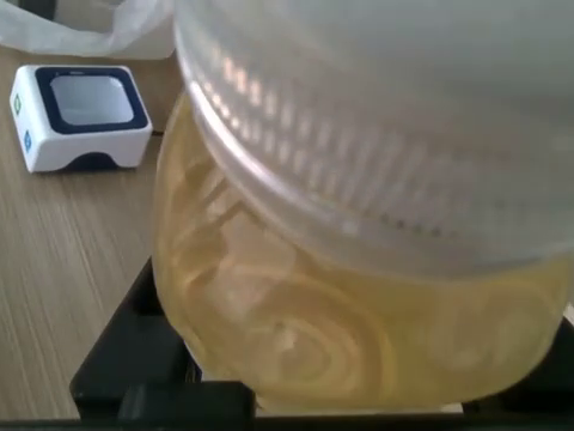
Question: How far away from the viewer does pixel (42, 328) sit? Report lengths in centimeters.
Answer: 29.9 cm.

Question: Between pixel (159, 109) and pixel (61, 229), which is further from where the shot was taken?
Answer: Pixel (159, 109).

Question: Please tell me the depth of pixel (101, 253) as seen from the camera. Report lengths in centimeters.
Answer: 36.0 cm.

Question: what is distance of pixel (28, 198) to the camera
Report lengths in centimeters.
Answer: 34.7 cm.

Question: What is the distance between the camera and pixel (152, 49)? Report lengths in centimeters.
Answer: 50.0 cm.

